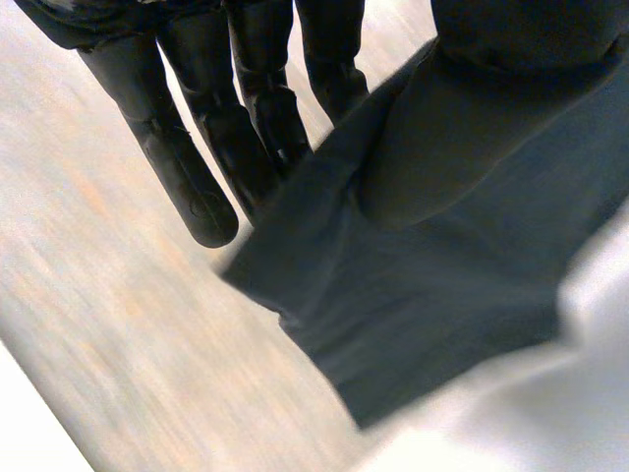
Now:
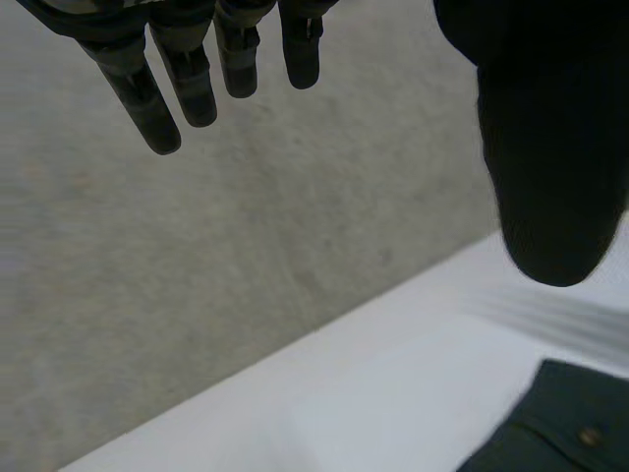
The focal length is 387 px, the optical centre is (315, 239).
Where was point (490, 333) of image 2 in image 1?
out of view
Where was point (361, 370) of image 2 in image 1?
[586, 382]
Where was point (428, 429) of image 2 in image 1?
out of view
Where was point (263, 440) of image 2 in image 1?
out of view
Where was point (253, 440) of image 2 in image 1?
out of view
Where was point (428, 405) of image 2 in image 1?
out of view
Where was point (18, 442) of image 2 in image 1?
out of view
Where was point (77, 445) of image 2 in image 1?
out of view
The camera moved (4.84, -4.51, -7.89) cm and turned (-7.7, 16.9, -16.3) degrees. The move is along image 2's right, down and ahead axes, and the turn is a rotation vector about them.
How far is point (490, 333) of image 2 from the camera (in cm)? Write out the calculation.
Same point in image 1: out of view, so can't triangulate
Estimated depth ≈ 59.4 cm
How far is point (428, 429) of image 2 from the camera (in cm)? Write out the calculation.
Same point in image 1: out of view, so can't triangulate
Estimated depth ≈ 47.0 cm
